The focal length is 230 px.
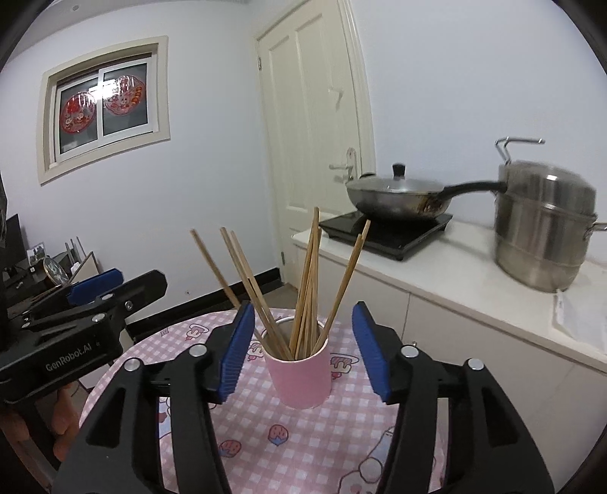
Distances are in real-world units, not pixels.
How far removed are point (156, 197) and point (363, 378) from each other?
1538 mm

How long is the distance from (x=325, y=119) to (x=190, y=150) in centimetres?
91.1

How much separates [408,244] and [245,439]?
0.464 metres

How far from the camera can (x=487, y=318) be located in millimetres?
278

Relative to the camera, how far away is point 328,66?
35.46 inches

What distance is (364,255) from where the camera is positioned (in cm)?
53.4

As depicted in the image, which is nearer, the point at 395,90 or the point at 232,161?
the point at 395,90

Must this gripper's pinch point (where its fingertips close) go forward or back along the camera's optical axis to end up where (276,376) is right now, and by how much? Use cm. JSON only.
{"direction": "forward", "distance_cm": 11.5}

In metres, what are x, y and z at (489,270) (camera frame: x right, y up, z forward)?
(0.405, -0.049, 0.390)

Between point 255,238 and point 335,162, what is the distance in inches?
37.10

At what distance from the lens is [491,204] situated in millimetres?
582

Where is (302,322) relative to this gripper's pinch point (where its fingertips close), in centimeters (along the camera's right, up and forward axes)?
(0.0, -5.5, 15.2)

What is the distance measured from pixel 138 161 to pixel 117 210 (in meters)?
0.338

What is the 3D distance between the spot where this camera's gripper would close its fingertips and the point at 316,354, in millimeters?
127

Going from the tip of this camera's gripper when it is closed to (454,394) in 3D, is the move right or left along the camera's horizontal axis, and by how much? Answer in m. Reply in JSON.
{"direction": "right", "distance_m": 0.052}

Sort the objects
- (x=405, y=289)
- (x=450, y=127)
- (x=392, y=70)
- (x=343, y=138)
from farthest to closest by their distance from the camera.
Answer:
1. (x=343, y=138)
2. (x=392, y=70)
3. (x=450, y=127)
4. (x=405, y=289)

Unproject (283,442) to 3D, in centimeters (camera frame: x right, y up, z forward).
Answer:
(-2.3, -23.6, 21.4)

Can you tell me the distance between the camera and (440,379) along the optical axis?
0.061m

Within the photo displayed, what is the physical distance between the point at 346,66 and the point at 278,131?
701 millimetres

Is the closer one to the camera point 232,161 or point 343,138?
point 343,138

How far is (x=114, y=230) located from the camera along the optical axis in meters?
1.167

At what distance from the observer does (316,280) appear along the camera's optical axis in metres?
0.285

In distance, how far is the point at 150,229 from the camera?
1.321 meters

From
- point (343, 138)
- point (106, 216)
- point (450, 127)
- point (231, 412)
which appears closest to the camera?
point (231, 412)

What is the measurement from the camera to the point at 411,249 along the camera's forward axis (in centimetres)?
53.2

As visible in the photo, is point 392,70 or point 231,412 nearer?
point 231,412

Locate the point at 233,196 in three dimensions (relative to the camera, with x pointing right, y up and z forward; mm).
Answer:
(-497, 373, 1621)
